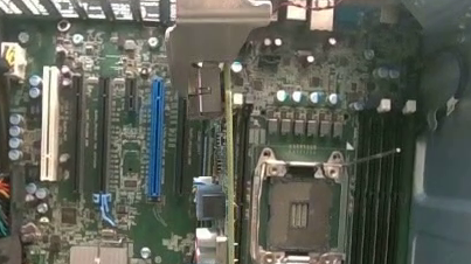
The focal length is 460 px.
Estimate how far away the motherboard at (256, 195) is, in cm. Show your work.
Physical span ≈ 30.7 cm
Opposite edges: (22, 193), (408, 197)
Span in pixels = √((408 - 22)² + (197 - 193)²) = 386 px
Depth = focal length · physical span / span in pixels = 460 · 30.7 / 386 = 36.6 cm
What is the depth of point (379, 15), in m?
0.342
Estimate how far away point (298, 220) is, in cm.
36.8
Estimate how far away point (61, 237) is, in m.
0.364
